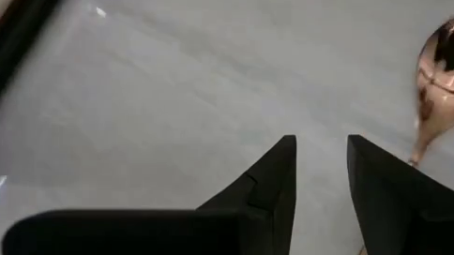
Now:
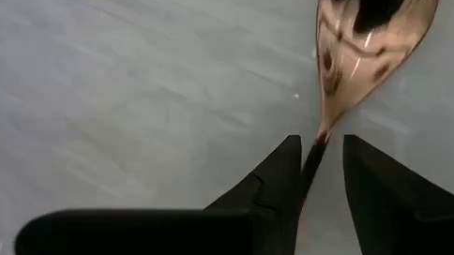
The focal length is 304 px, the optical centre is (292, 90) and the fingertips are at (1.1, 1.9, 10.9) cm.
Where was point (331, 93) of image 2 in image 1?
[425, 118]
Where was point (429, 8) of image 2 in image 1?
out of view
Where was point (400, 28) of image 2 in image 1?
out of view
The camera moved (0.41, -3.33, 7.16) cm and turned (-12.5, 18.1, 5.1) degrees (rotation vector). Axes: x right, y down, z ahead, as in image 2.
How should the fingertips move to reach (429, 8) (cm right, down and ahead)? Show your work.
Same point in image 1: out of view, so can't triangulate
Depth by eye ≈ 10.3 cm
Right of the camera = (x - centre x) · depth / focal length = (429 - 292) · 10.3 / 304 = 4.6 cm
Down from the camera = (y - centre y) · depth / focal length = (8 - 90) · 10.3 / 304 = -2.8 cm
Offset = (right, down, depth) - fingertips = (4.6, -2.8, 10.3) - (1.1, 1.9, 10.9) = (3.5, -4.7, -0.6) cm
Between the fingers? no
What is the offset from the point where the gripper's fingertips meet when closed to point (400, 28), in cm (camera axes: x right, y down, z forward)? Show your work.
Same point in image 1: out of view, so can't triangulate
Depth by eye ≈ 10.2 cm
Right of the camera = (x - centre x) · depth / focal length = (400 - 292) · 10.2 / 304 = 3.6 cm
Down from the camera = (y - centre y) · depth / focal length = (28 - 90) · 10.2 / 304 = -2.1 cm
Offset = (right, down, depth) - fingertips = (3.6, -2.1, 10.2) - (1.1, 1.9, 10.9) = (2.5, -4.0, -0.7) cm
Between the fingers? no
